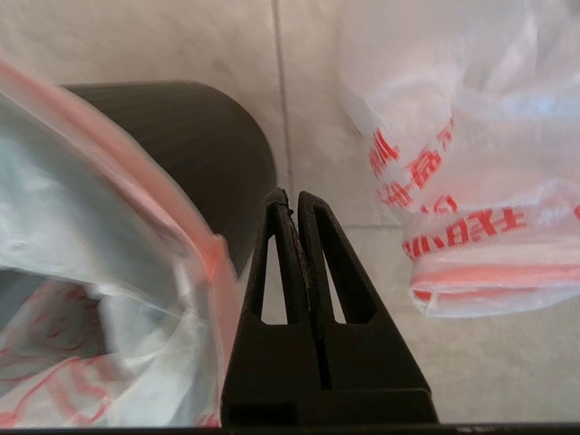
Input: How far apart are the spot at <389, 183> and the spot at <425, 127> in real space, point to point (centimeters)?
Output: Around 3.8 centimeters, point to point.
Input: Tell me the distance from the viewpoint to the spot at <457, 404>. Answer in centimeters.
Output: That's 45.0 centimeters.
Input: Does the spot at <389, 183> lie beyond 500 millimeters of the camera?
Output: No
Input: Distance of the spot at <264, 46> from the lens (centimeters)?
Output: 33.7 centimeters.
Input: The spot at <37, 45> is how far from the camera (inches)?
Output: Maybe 15.7 inches.
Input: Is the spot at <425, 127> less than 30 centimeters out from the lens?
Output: Yes
